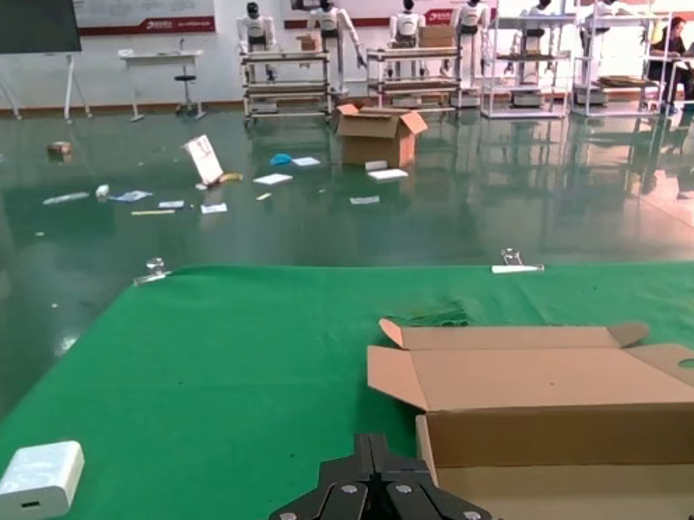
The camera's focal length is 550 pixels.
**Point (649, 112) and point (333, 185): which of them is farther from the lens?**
In this photo, of point (649, 112) and point (333, 185), the more distant one is point (649, 112).

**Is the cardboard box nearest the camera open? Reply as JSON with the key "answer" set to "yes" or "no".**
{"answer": "yes"}

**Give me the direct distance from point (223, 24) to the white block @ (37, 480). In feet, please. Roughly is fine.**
Between point (223, 24) and the white block @ (37, 480), the distance is 19 feet.

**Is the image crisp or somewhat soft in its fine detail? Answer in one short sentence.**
The image is somewhat soft, with little fine detail in the background.

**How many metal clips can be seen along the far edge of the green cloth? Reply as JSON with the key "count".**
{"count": 2}

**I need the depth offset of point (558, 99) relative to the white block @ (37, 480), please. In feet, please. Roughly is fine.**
With the white block @ (37, 480) set to zero depth, point (558, 99) sits at 16 feet.

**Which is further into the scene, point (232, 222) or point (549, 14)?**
For point (232, 222) versus point (549, 14), the deeper object is point (549, 14).

